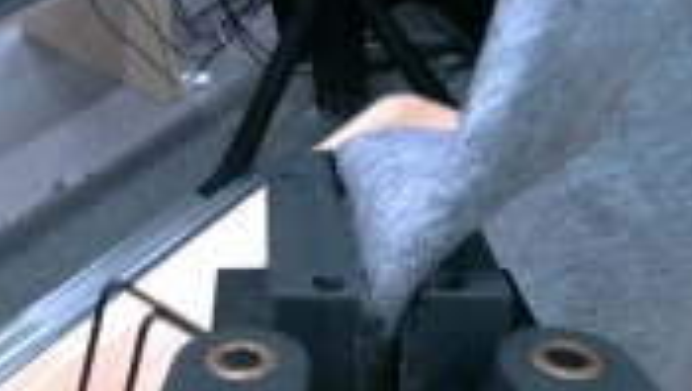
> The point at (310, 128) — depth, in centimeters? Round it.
178 centimeters from the camera.
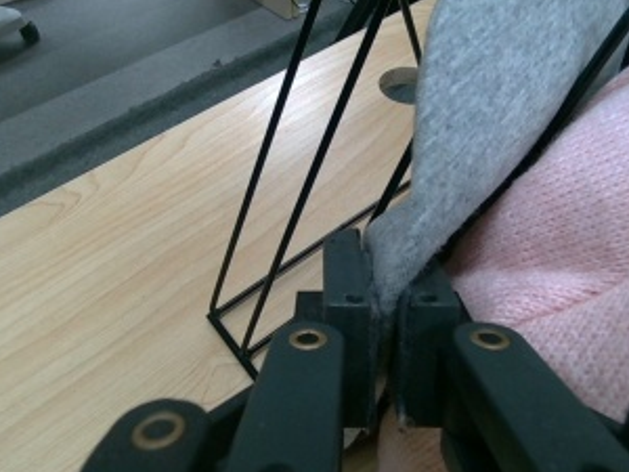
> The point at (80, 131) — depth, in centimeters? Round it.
123 centimeters from the camera.
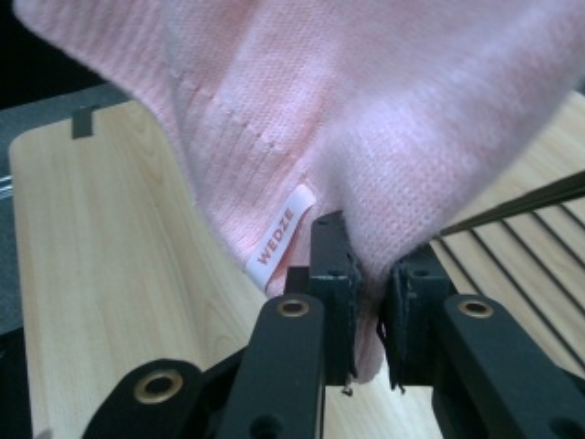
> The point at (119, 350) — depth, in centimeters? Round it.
30 centimeters from the camera.
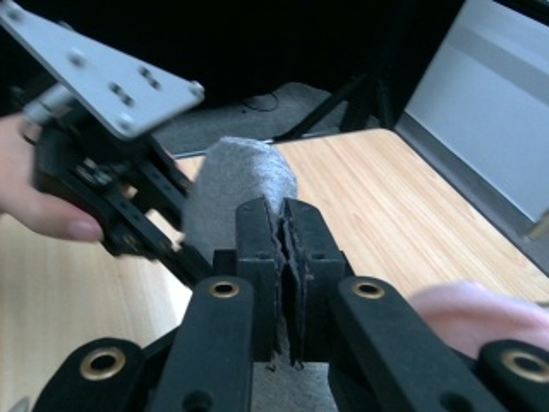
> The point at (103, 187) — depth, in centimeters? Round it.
20 centimeters from the camera.
